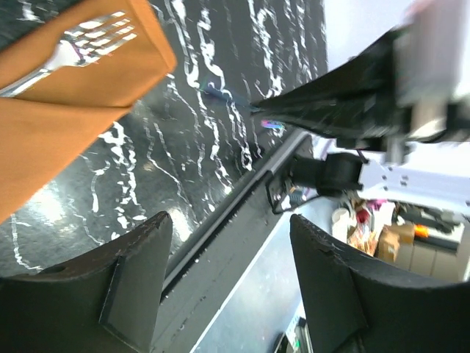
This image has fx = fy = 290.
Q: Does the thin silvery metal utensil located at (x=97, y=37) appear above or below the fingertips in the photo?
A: above
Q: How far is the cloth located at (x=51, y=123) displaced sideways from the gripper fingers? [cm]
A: 13.8 centimetres to the left
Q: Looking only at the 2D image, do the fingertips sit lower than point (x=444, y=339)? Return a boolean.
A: false
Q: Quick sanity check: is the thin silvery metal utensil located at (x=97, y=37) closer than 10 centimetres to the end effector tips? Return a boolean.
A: false
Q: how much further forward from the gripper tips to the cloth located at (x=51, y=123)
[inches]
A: 3.5 inches
